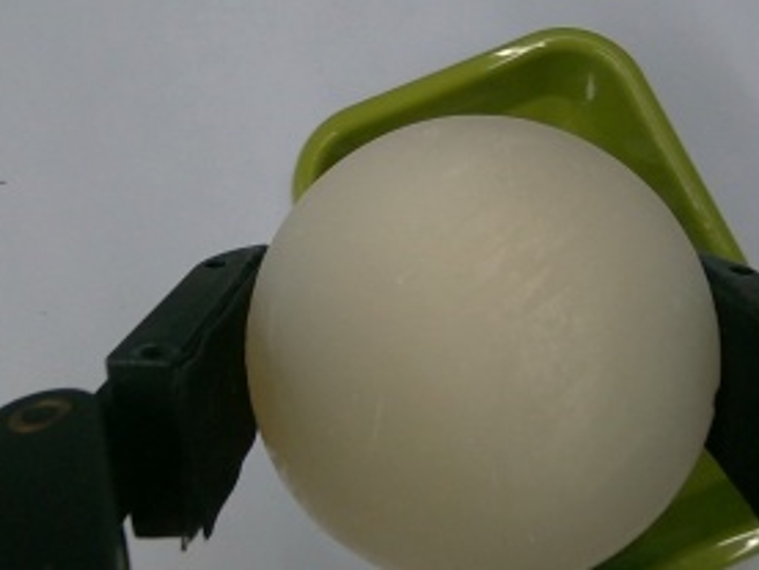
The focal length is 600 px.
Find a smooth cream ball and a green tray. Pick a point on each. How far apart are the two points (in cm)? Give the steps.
Smooth cream ball: pixel (485, 323), depth ≈ 6.8 cm
Green tray: pixel (562, 81), depth ≈ 16.1 cm
Offset across the image ≈ 6.2 cm
Depth offset = 16.1 - 6.8 = 9.3 cm
Total distance = √(offset across the image² + depth offset²) = √(6.2² + 9.3²) = 11.2 cm
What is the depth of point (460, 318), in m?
0.069
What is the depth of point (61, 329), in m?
0.181
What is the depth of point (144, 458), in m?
0.066
